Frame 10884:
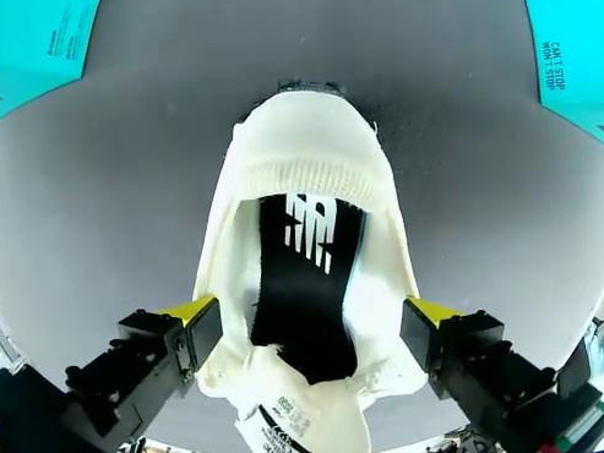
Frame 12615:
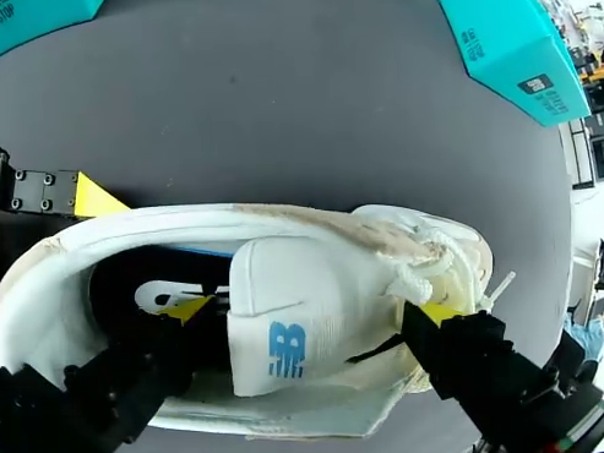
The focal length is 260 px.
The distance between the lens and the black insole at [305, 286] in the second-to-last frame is 15 cm.
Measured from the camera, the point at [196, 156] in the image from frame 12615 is 15 cm away.
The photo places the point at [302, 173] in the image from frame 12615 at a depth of 17 cm.
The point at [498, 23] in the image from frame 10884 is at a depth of 12 cm.
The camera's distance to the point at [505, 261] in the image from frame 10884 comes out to 21 cm.
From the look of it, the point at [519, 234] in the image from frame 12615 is 28 cm from the camera.
